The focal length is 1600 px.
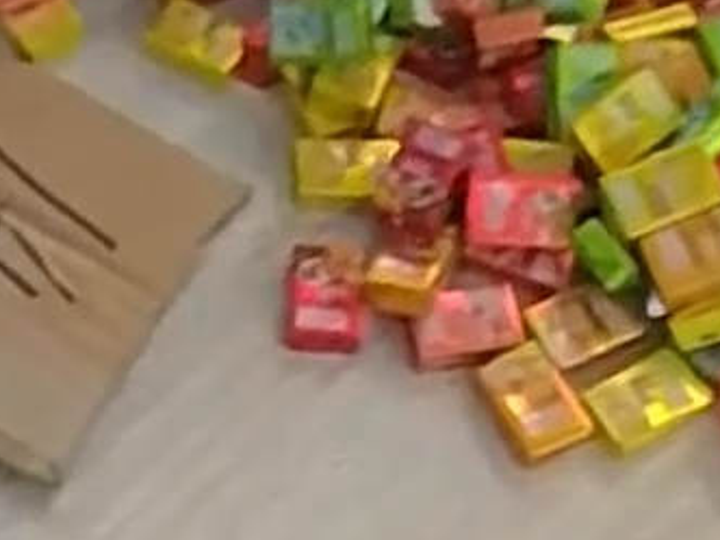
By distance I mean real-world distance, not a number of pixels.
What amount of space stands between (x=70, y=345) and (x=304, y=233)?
0.065 metres

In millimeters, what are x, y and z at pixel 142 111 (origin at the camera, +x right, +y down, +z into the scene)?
(-56, -41, 410)

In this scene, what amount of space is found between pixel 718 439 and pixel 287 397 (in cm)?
10.1

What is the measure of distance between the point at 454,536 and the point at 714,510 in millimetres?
60

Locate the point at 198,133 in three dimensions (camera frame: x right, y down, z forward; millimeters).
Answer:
(-41, -35, 408)

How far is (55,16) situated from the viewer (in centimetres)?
41.7

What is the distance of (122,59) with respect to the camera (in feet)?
1.367

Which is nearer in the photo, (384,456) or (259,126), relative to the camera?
(384,456)

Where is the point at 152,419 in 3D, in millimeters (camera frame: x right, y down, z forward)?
(-47, 34, 366)

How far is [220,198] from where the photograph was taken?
39.7 centimetres

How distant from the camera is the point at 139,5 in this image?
0.429m

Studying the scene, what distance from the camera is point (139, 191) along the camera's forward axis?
15.43 inches

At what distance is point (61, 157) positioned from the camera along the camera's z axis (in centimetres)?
39.5

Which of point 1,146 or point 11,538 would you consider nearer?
point 11,538

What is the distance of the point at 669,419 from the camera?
1.215 feet

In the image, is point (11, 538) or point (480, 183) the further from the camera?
point (480, 183)

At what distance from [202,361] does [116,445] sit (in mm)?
30

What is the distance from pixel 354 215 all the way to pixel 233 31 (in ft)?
0.206

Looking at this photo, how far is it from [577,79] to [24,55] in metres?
0.143

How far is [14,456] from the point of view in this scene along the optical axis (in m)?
0.352

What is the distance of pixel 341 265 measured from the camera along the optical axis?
15.17 inches
